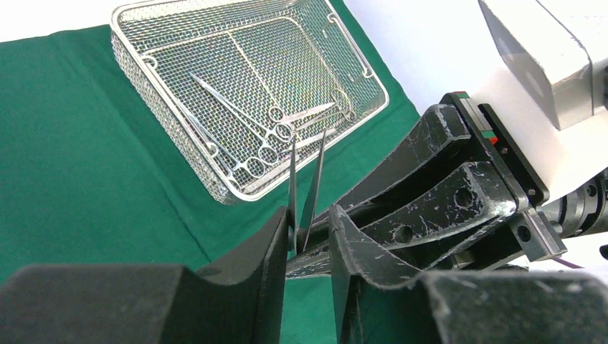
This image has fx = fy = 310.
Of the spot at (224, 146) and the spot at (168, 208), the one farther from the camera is the spot at (224, 146).
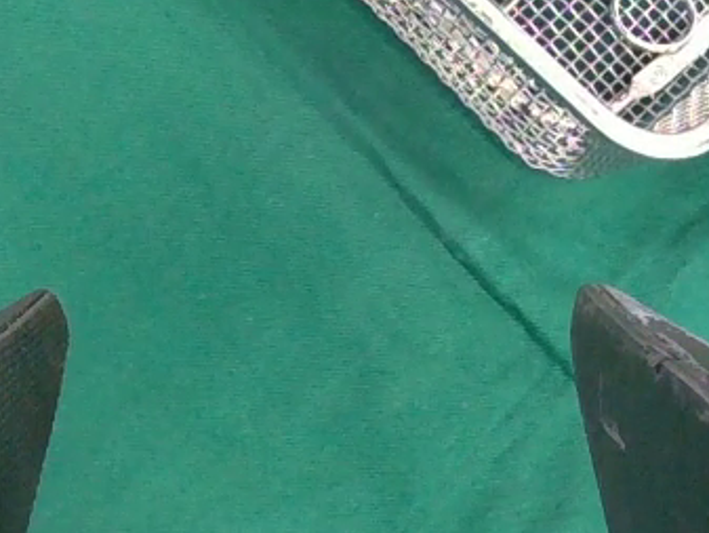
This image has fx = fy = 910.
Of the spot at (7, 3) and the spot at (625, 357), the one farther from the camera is the spot at (7, 3).
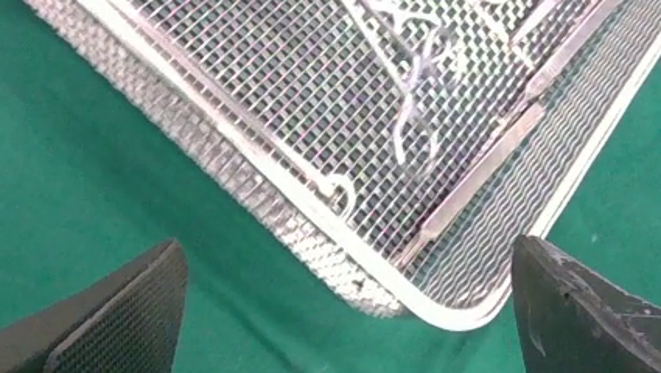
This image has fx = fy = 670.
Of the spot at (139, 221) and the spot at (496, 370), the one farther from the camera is the spot at (496, 370).
